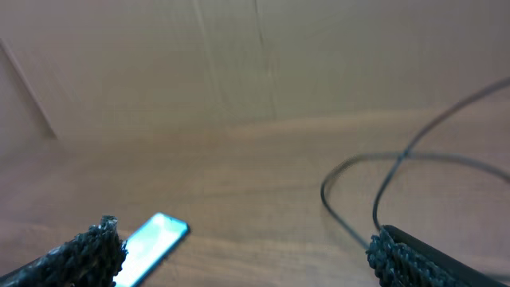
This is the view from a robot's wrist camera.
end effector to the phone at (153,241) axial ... 18.8 cm
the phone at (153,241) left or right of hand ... left
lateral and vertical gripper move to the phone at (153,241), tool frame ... left 13.6 cm, down 19.6 cm
